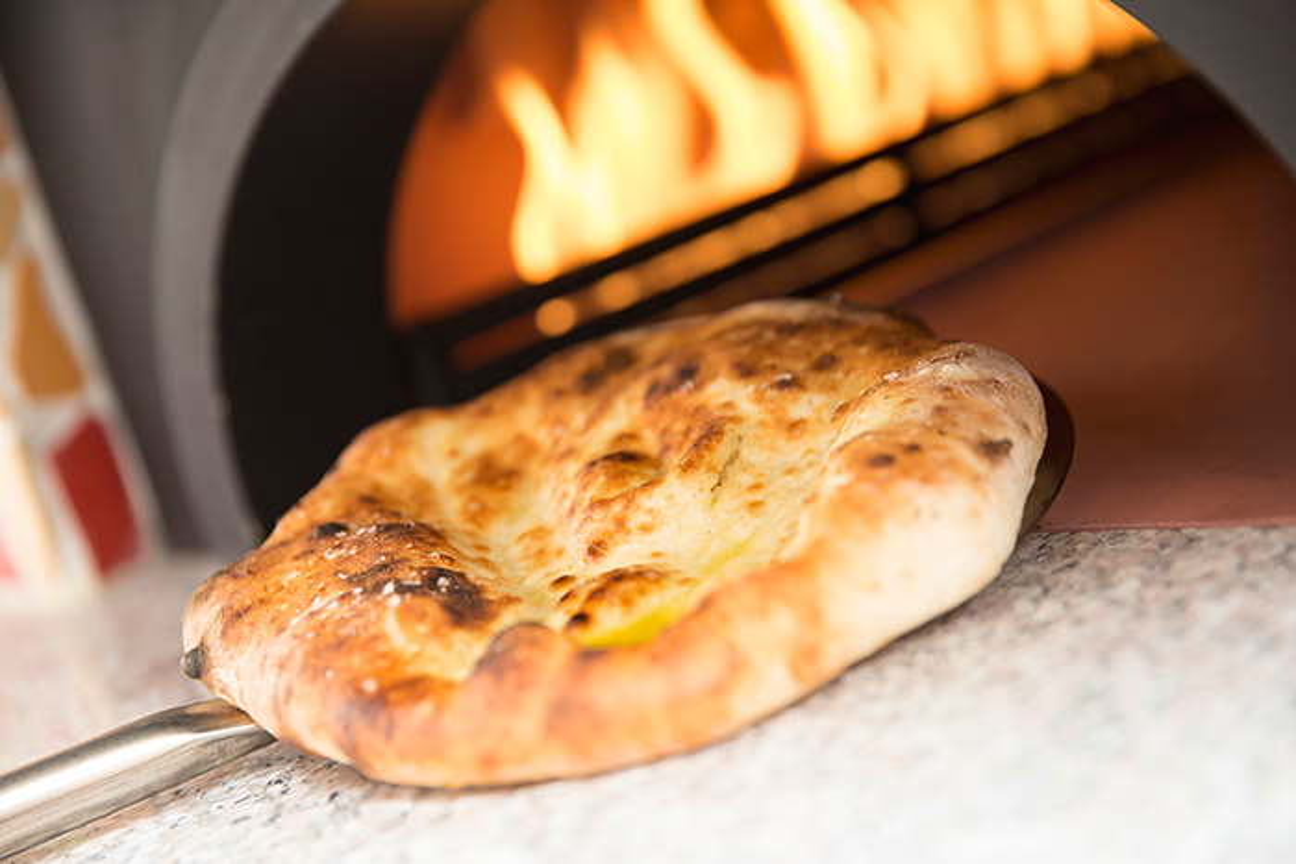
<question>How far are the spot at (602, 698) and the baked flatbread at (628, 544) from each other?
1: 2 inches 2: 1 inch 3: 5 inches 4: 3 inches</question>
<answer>4</answer>
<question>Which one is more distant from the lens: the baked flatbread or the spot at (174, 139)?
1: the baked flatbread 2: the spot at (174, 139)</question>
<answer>2</answer>
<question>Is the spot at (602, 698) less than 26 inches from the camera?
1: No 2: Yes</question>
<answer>2</answer>
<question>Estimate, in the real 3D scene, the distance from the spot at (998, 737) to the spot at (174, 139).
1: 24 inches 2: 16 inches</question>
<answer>2</answer>
